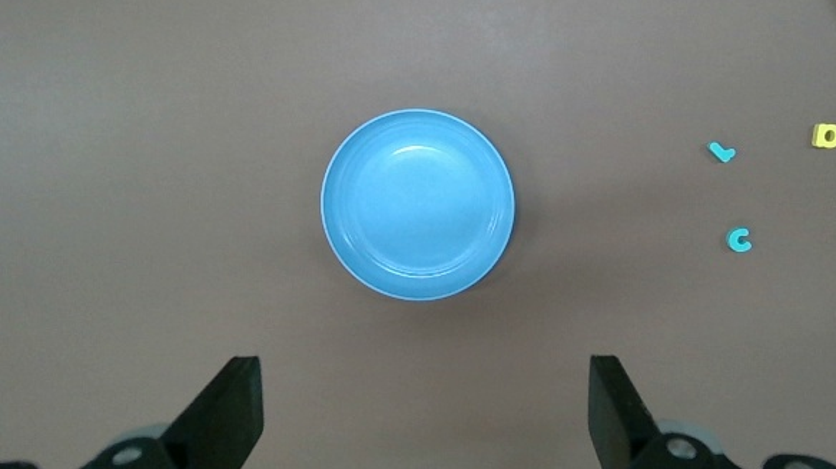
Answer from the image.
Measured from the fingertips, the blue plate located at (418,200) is four hundred nineteen millimetres away.
